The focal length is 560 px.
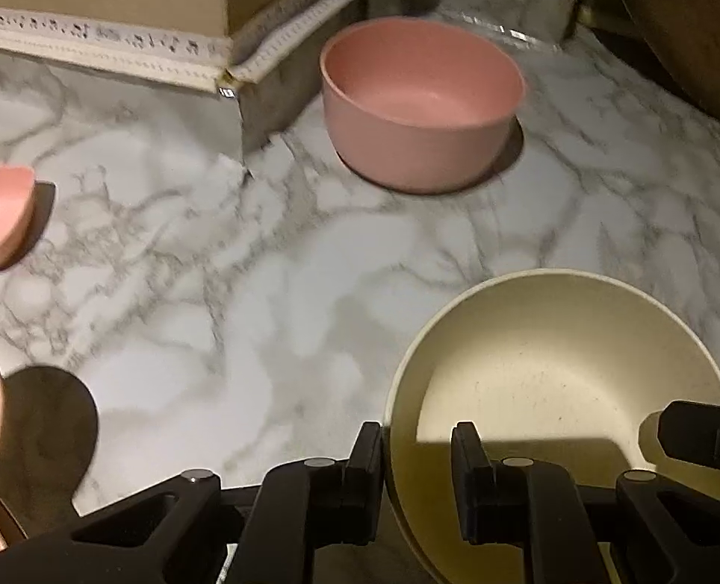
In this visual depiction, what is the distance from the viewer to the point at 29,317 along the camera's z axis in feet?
0.848

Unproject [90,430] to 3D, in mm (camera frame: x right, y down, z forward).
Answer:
(-123, 62, 228)

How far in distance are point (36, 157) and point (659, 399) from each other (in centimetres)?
38.2

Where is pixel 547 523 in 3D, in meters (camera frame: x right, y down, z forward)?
(0.028, 0.035, 0.076)

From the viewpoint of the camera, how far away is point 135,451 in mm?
224

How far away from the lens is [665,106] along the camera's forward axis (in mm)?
398

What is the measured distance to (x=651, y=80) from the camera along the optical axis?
418 millimetres

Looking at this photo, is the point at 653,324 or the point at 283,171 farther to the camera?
the point at 283,171

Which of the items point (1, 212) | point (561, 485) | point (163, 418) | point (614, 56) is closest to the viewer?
point (561, 485)

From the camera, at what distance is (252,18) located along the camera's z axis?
11.08 inches

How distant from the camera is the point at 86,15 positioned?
294 millimetres

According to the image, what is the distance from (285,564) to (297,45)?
30.4cm

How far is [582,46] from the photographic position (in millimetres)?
439

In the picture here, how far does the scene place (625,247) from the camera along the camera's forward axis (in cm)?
30.4

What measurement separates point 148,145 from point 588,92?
32.7 centimetres

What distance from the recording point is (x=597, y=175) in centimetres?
33.8

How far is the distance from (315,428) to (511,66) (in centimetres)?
23.1

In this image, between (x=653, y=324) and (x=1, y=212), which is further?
(x=1, y=212)

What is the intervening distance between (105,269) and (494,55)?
0.256 metres

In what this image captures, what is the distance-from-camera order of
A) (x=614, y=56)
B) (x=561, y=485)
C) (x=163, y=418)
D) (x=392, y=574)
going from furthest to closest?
(x=614, y=56) > (x=163, y=418) > (x=392, y=574) > (x=561, y=485)

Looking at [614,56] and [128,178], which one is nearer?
[128,178]

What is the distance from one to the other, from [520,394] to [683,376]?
0.059 m

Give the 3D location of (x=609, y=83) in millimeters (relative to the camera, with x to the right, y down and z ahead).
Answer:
(202, -174, 406)
